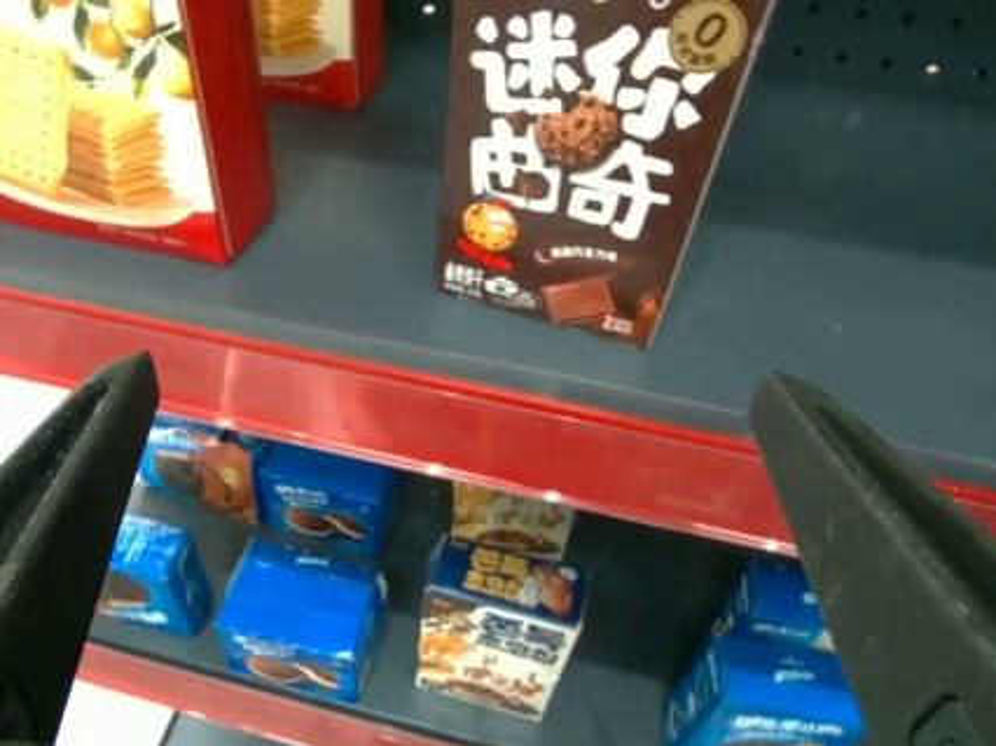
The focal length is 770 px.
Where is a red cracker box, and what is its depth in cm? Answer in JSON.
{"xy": [57, 115], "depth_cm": 28.1}
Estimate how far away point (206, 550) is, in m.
0.663
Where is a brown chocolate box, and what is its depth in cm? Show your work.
Pixel: (592, 83)
Edges: (448, 158), (709, 173)
Span in pixels = √((709 - 448)² + (173 - 158)²) = 261 px
True span ≈ 8.3 cm
Distance = focal length · true span / span in pixels = 770 · 8.3 / 261 = 24.5 cm
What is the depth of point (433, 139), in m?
0.376
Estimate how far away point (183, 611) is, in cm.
59.1
